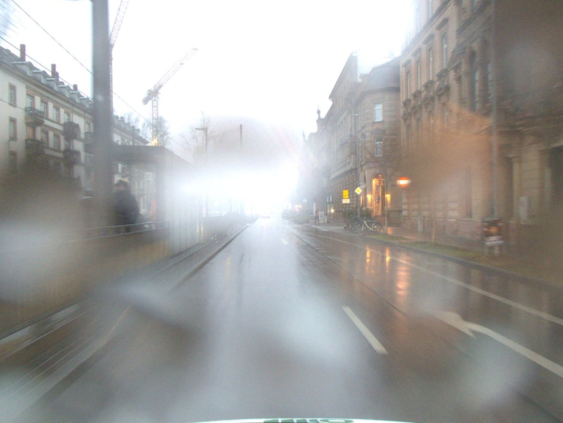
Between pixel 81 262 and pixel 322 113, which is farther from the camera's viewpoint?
pixel 322 113

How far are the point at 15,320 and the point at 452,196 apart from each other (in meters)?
30.0

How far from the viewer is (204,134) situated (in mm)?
26696

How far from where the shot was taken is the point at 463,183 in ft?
100

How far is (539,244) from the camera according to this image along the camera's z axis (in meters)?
21.3

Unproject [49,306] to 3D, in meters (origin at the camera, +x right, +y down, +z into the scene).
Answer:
(-2.44, 0.95, 5.97)

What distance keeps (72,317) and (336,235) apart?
131ft

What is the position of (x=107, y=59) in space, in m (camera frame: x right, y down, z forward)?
(-2.93, -2.43, 9.54)

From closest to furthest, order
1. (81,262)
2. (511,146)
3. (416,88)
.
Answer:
(81,262) → (511,146) → (416,88)

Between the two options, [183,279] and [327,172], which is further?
[327,172]

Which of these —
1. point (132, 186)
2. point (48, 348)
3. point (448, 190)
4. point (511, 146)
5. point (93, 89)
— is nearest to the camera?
point (48, 348)

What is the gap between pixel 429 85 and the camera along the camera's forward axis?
3655 cm

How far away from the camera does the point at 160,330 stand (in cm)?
739

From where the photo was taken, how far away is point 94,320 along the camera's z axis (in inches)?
276

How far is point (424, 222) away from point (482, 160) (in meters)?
11.9

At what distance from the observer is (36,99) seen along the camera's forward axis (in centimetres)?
6136

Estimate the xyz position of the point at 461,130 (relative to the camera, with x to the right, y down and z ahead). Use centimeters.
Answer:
(843, -360, 2659)

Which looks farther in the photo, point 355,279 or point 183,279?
point 355,279

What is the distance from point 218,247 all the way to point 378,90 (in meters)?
40.6

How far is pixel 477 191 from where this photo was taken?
28060 millimetres

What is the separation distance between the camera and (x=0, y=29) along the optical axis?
619cm

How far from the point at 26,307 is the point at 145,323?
2405 mm

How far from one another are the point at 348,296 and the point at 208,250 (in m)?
27.6
